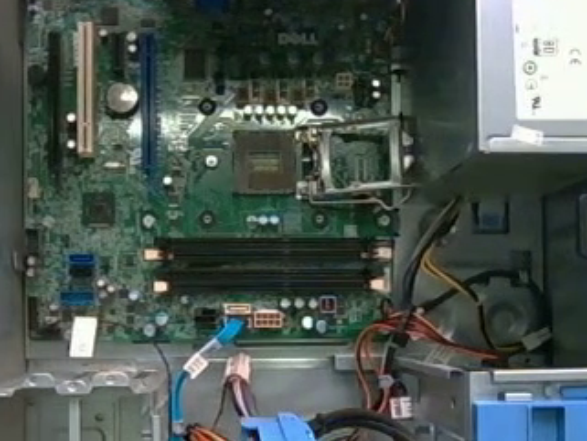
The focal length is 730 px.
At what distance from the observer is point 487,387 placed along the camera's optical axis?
341mm

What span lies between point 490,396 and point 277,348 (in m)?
0.178

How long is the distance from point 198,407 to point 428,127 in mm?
232

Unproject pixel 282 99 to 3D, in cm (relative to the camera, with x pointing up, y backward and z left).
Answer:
(7.9, -49.8, 0.8)

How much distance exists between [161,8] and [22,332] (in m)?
0.234

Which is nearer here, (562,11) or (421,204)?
(562,11)

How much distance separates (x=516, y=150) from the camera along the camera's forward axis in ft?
1.190

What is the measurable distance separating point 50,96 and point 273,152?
15.1cm

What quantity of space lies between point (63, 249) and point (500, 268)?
0.977 feet

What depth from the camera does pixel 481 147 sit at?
361mm

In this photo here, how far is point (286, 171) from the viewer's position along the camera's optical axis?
49.1 cm

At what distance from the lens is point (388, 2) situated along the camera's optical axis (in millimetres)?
510

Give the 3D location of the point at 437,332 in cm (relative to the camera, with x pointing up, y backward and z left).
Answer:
(-7.0, -44.8, -8.9)

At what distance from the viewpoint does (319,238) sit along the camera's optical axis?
1.603 ft

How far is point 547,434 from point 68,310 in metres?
0.300

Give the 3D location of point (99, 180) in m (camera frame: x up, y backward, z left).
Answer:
(0.026, -0.480, 0.129)

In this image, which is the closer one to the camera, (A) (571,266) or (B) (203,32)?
(A) (571,266)

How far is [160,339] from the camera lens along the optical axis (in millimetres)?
471

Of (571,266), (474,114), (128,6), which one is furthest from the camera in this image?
(128,6)

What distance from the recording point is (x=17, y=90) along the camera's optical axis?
47.0cm

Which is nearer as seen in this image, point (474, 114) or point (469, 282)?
point (474, 114)

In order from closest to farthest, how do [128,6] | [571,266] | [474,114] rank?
[474,114] → [571,266] → [128,6]

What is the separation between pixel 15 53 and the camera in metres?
0.470
